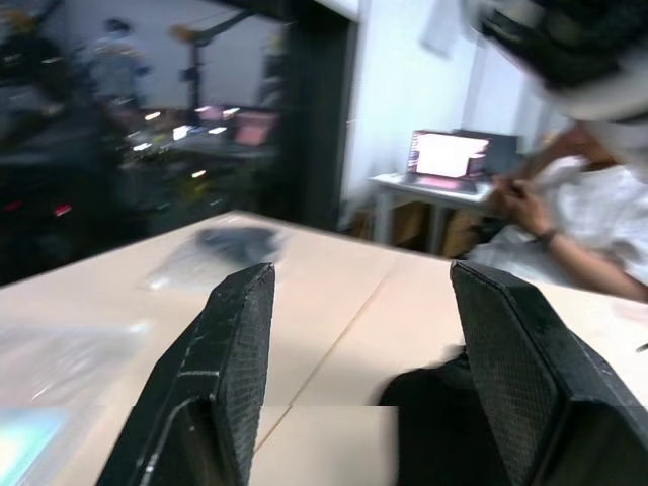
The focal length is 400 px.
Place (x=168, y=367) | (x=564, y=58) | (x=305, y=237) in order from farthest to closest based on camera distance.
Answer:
(x=305, y=237), (x=564, y=58), (x=168, y=367)

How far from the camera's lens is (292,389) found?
1.182ft

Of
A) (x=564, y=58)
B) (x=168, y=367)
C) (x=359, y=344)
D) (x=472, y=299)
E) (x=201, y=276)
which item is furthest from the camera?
(x=201, y=276)

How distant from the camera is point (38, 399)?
0.326 metres

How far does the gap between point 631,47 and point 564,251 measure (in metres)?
0.885

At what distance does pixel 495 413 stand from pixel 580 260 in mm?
964

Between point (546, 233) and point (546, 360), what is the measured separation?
3.229ft

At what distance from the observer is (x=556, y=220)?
3.264 ft

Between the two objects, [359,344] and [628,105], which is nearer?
[628,105]

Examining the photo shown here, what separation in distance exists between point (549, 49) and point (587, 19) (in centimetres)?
1.4

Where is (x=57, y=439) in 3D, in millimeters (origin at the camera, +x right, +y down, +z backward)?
(-198, 145, -289)

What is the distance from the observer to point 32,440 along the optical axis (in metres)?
0.285

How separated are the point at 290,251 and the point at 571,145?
75.3 cm

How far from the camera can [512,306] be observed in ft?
0.237

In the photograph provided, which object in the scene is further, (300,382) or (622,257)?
(622,257)

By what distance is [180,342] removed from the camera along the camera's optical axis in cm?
6.7

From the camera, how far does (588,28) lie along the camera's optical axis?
135 mm

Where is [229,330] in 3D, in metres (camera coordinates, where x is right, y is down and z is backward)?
(-0.016, 0.015, -0.067)

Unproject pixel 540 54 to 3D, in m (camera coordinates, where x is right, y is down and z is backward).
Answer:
(0.080, -0.071, -0.147)

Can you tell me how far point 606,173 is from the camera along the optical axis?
91.1 centimetres

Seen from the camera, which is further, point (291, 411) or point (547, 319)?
point (291, 411)

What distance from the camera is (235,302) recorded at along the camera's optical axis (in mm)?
75

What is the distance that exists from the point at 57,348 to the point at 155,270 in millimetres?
201
